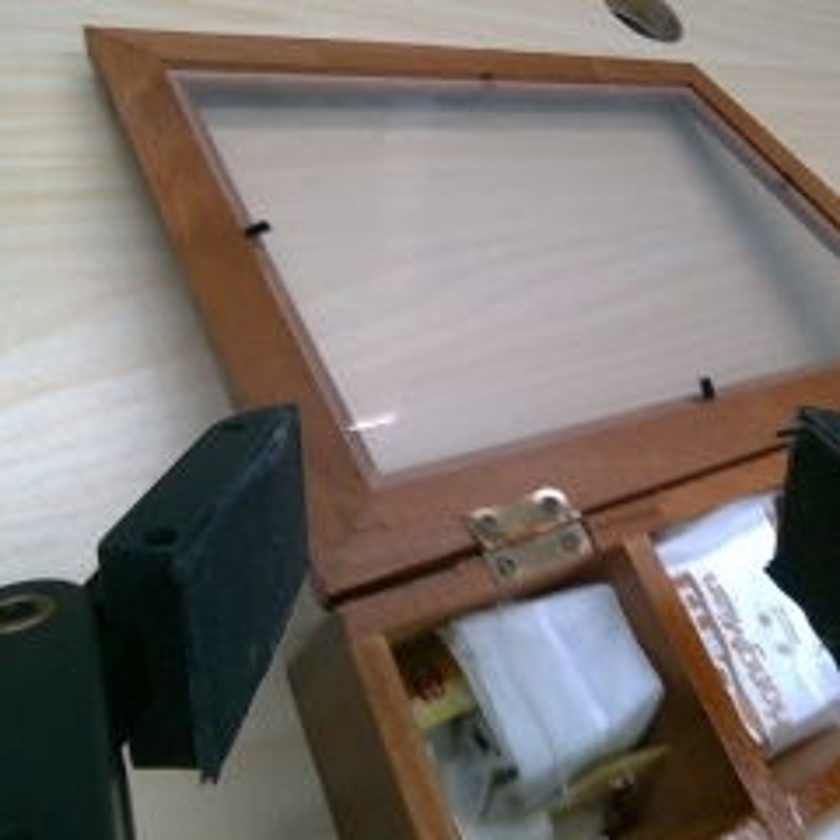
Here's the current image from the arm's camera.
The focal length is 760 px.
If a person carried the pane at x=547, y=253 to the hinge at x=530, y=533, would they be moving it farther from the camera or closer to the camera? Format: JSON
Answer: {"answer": "closer"}
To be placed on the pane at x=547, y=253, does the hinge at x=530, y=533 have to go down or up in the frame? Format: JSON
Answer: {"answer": "up"}
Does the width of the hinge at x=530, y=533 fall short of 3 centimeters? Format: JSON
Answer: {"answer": true}
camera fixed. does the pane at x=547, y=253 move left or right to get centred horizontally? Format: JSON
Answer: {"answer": "left"}
